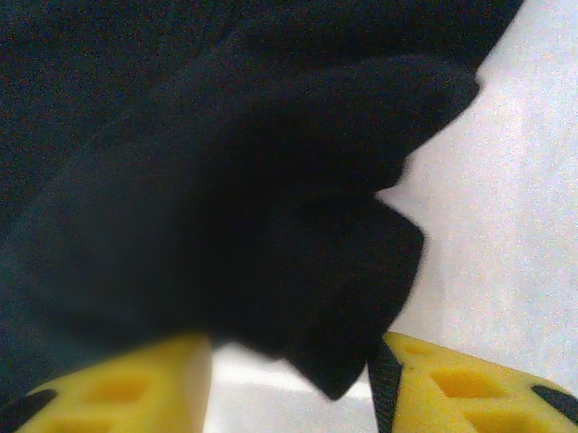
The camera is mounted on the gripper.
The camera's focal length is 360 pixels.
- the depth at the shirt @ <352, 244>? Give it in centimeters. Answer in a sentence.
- The shirt @ <352, 244> sits about 10.0 centimeters away.
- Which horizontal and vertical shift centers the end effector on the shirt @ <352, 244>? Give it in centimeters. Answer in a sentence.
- Go 1.8 centimeters right and 2.2 centimeters up.
